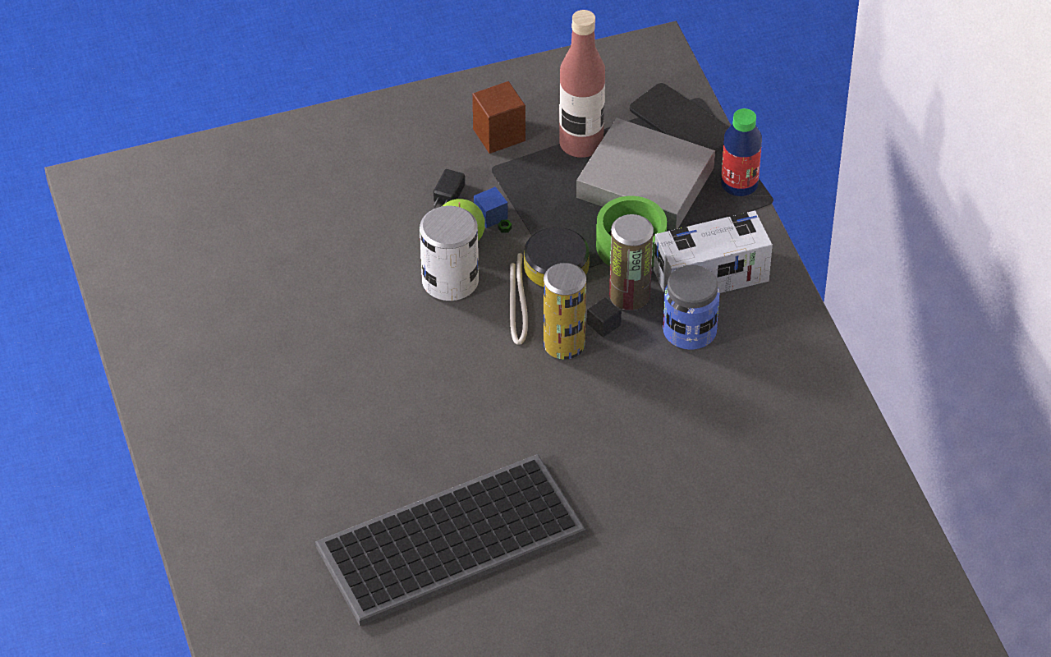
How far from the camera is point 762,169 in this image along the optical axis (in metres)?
5.113

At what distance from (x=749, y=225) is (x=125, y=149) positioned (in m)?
0.863

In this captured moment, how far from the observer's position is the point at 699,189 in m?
3.881

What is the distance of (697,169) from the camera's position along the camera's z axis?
12.673 ft

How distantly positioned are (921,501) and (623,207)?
0.580 metres

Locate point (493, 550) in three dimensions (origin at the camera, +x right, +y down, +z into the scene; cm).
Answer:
(-3.8, 26.7, 348.3)

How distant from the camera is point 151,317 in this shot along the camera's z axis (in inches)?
147.49

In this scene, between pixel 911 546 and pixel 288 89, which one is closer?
pixel 911 546

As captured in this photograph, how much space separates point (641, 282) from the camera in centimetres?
371.1

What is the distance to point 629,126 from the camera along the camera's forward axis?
3915mm

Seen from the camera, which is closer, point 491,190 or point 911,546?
point 911,546

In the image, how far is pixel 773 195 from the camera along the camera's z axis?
5073 mm

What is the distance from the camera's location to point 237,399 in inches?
144.00

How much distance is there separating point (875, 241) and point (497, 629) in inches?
48.22

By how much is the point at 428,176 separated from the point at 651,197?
30.9 centimetres

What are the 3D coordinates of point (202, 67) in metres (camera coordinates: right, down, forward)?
(-0.589, -0.476, 5.282)

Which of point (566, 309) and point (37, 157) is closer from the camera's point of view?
point (566, 309)
